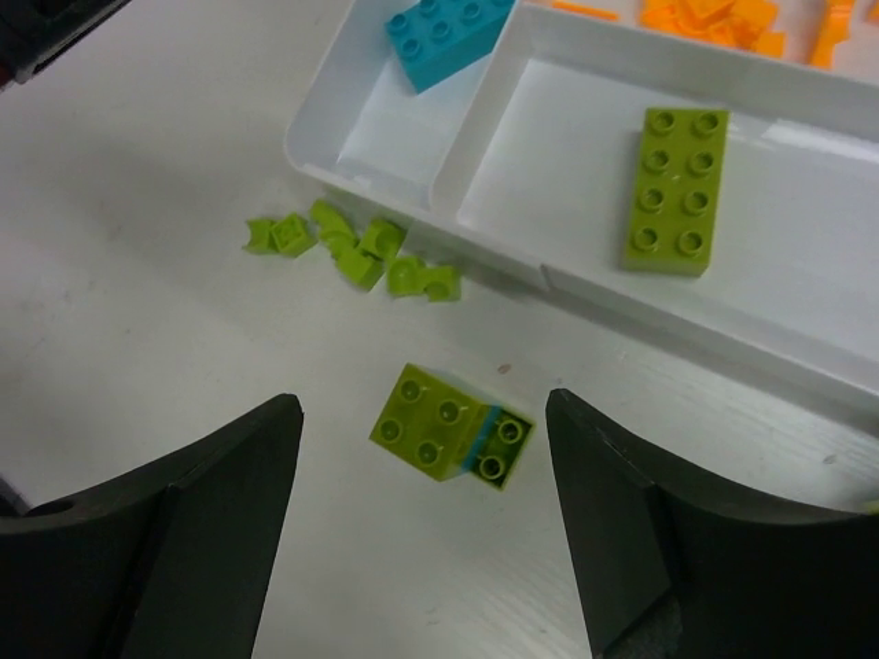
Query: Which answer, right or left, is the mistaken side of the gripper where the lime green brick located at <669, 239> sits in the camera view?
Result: left
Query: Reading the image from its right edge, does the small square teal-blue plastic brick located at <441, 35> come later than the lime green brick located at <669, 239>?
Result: yes
